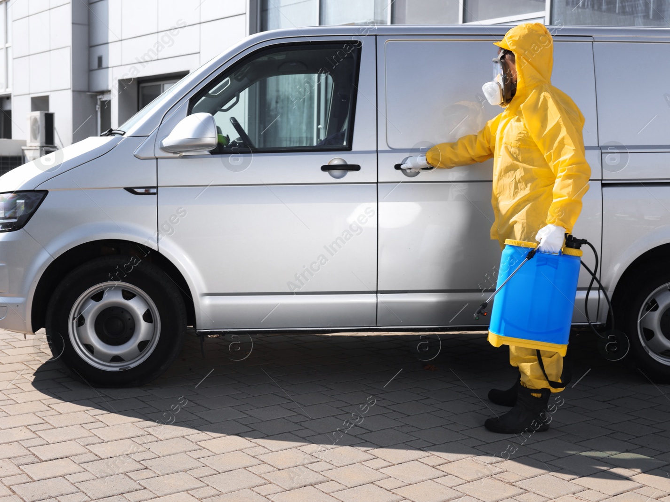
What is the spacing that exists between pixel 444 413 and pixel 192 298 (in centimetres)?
165

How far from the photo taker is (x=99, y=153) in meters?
4.57

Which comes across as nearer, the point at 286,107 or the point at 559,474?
the point at 559,474

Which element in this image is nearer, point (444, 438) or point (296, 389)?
point (444, 438)

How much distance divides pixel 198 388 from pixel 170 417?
1.85ft

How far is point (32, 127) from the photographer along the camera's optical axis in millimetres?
15733

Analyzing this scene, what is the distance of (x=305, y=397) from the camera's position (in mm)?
4706

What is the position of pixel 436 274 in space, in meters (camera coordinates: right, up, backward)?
(0.62, -0.14, -4.70)

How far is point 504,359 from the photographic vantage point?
19.0 feet

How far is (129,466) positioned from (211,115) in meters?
2.02

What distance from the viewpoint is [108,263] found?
462cm

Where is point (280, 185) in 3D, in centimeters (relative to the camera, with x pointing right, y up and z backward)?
(-32, 39, -458)

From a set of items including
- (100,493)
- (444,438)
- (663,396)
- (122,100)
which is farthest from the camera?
(122,100)

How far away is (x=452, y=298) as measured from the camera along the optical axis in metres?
4.73

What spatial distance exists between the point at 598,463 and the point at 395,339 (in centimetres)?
273

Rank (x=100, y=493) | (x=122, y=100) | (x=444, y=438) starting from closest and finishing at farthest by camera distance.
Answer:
(x=100, y=493) → (x=444, y=438) → (x=122, y=100)

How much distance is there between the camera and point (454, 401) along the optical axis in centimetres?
470

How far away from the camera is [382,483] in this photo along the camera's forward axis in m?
3.45

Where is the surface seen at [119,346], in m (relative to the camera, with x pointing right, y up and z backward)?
(-1.33, -0.59, -4.73)

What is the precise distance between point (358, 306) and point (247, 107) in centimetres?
140

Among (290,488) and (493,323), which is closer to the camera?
(290,488)

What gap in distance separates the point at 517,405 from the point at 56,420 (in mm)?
2538

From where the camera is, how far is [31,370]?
5208mm
